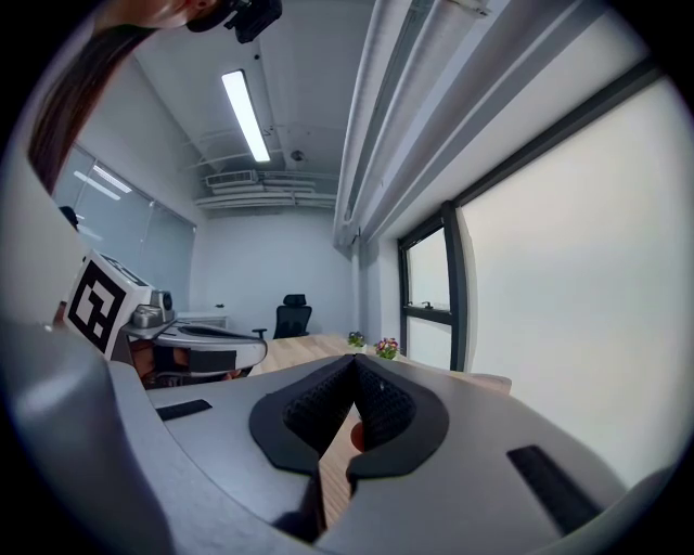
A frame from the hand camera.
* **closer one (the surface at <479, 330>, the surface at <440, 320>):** the surface at <479, 330>
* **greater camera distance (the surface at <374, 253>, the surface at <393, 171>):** the surface at <374, 253>
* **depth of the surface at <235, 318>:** 251 cm
